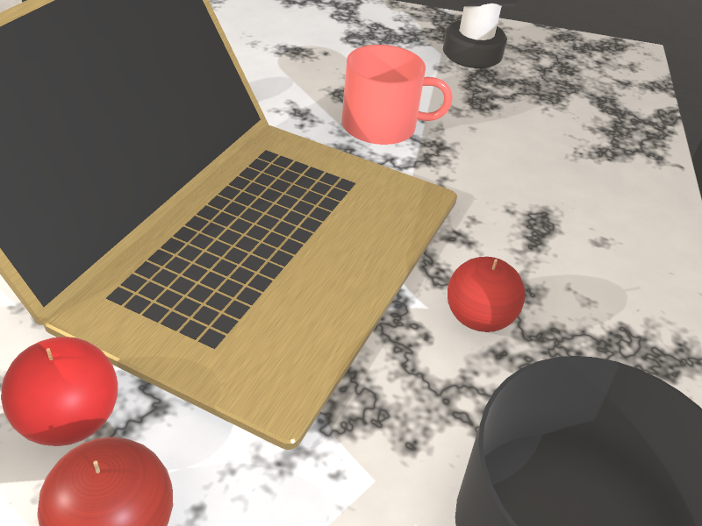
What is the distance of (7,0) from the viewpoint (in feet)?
7.358

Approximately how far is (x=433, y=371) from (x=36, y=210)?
357mm

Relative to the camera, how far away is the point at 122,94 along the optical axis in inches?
26.84

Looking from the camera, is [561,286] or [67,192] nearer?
[67,192]

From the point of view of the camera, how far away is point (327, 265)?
683 mm

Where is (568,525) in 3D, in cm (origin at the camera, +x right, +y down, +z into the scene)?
(15.5, 18.7, 52.0)

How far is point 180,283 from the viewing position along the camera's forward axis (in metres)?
0.649

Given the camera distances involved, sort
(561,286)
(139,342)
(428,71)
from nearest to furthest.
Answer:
(139,342) < (561,286) < (428,71)

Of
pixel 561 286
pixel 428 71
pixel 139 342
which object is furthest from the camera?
pixel 428 71

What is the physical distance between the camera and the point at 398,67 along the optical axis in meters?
0.879

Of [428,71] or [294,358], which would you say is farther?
[428,71]

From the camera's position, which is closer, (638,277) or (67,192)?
(67,192)

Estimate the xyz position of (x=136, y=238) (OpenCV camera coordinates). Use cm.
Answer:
(-20.1, -2.3, 68.6)

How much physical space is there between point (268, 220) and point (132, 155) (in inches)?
5.57

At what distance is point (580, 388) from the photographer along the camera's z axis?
0.536 m

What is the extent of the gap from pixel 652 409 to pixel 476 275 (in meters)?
0.175

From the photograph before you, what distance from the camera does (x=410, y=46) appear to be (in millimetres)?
1042

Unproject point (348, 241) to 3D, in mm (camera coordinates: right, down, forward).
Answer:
(-2, -21, 709)

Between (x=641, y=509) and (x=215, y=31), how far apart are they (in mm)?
612

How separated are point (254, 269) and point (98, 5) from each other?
0.279 meters

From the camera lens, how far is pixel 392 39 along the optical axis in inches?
41.39

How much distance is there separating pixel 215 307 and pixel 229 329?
2.8 centimetres

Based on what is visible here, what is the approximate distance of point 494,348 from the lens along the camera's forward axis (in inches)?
25.24
